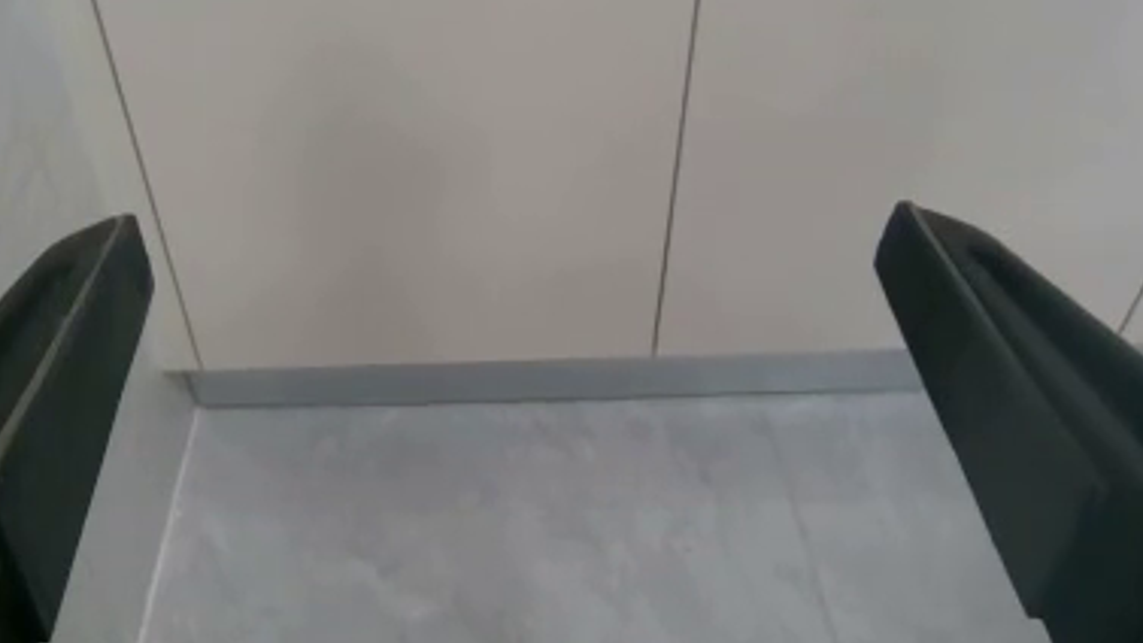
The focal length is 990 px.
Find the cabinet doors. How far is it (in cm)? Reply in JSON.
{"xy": [386, 34], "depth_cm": 66.0}
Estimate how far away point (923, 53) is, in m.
0.672
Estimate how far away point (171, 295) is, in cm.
81.3
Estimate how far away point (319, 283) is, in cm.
80.3
